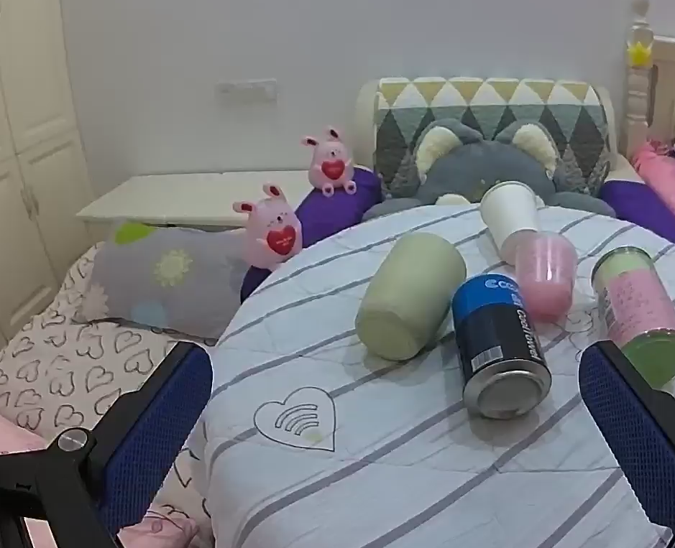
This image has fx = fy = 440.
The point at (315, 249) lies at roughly 560 millimetres from the camera.
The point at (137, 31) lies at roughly 1397 millimetres from the camera.
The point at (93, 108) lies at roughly 1644 millimetres from the camera.
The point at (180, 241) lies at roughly 1214 millimetres from the camera.
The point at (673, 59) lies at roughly 919 millimetres from the camera.
